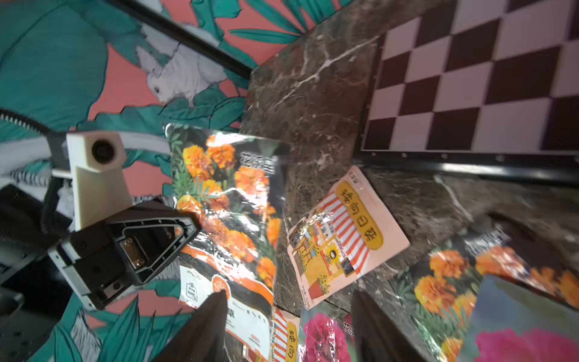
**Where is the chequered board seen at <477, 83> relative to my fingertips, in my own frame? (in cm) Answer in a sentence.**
The gripper-frame move from the fingertips to the chequered board seen at <477, 83> is 14.4 cm right, 8.4 cm up and 10.9 cm forward.

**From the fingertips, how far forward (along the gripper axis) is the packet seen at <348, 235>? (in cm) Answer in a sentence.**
Along the gripper's pointing direction, the packet seen at <348, 235> lies ahead of the fingertips by 14.0 cm.

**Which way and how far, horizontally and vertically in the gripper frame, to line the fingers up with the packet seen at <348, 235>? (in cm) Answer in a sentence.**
Aligning the claw with the packet seen at <348, 235> in the gripper's own frame takes 7.7 cm right and 7.8 cm down.

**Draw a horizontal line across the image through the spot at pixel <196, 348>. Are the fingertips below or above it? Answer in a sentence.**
In the image, the fingertips are above the spot at pixel <196, 348>.

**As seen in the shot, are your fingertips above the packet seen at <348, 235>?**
No.

